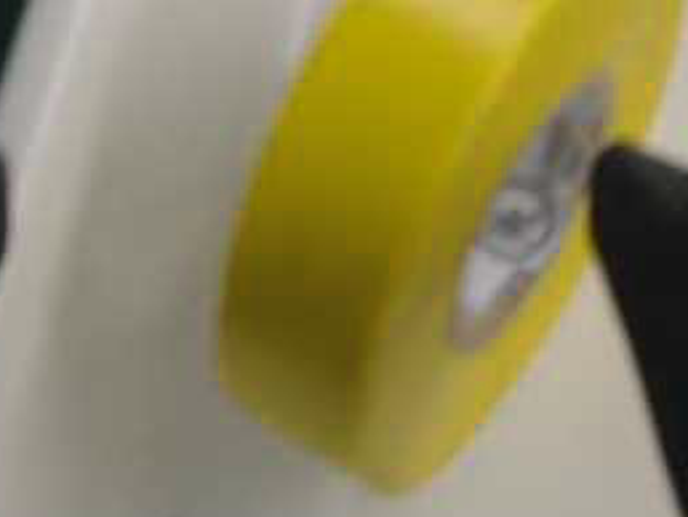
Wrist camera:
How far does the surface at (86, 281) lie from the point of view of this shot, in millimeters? 224 millimeters from the camera.
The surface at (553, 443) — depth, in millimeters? I'd say 226 millimeters.
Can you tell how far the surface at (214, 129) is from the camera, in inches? About 9.4 inches.
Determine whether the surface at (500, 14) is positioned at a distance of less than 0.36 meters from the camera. yes
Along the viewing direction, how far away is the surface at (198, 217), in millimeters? The surface at (198, 217) sits about 238 millimeters away.
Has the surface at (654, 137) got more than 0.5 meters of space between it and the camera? no
